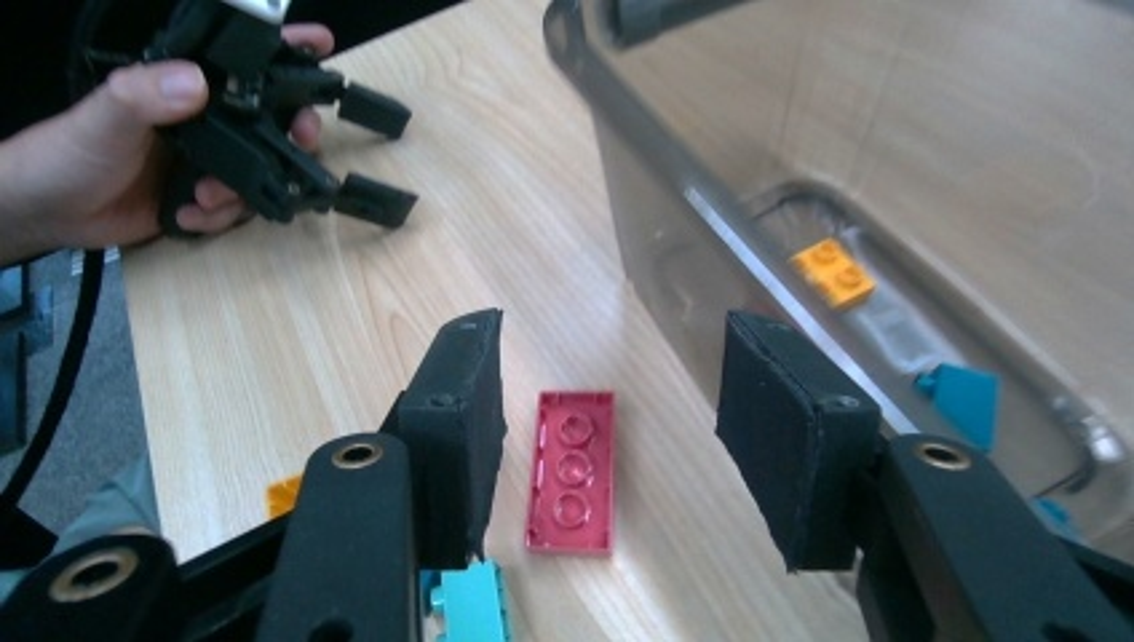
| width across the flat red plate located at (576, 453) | 3 centimeters |
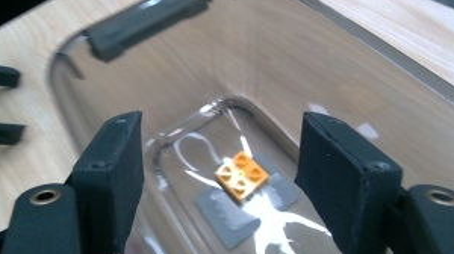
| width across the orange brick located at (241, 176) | 3 centimeters |
